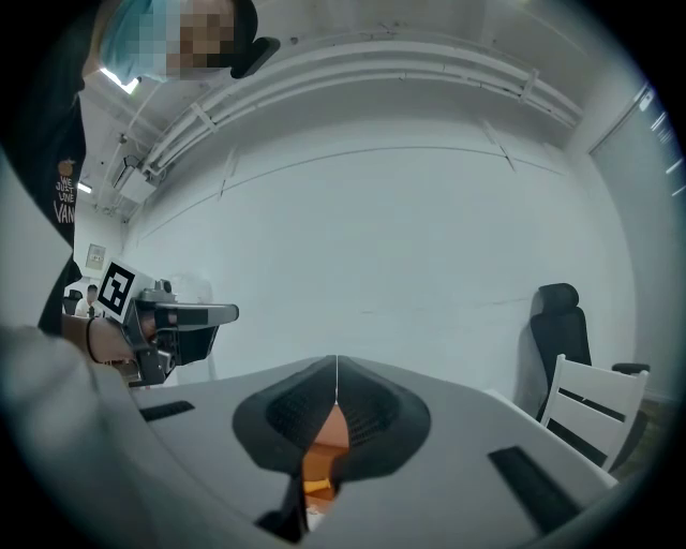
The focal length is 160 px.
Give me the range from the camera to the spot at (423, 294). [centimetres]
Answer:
Approximately 75.4 cm
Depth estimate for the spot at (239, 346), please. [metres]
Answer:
Approximately 0.905 m
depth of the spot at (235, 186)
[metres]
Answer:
Approximately 1.191 m
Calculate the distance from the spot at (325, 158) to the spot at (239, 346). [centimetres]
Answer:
Approximately 143.8 cm
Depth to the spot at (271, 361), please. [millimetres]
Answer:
Approximately 843 mm
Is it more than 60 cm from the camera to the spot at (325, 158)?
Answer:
Yes
